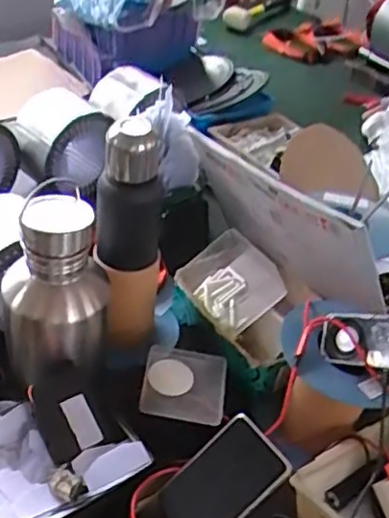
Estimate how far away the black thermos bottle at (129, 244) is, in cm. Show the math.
Opposite edges: (133, 115), (124, 346)
True size ≈ 27.3 cm
Apparent size = √((133 − 124)² + (346 − 115)²) = 231 px
Focal length ≈ 660 px
Depth = focal length × true size / apparent size = 660 × 27.3 / 231 = 78.0 cm
